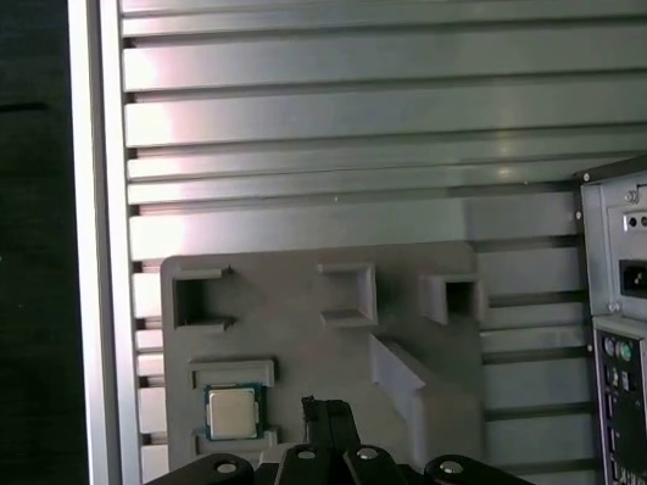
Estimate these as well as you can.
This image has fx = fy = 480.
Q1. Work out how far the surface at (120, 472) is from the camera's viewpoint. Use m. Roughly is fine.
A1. The surface at (120, 472) is at a depth of 0.33 m.

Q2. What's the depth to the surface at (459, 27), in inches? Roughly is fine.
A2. In camera coordinates, the surface at (459, 27) has a depth of 14 in.

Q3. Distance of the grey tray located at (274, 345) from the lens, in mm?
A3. The range from the camera to the grey tray located at (274, 345) is 331 mm.

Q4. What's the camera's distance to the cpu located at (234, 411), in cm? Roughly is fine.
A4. The camera sees the cpu located at (234, 411) at a depth of 31 cm.

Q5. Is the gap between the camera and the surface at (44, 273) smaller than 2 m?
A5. Yes.

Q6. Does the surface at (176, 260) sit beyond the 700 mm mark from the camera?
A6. No.

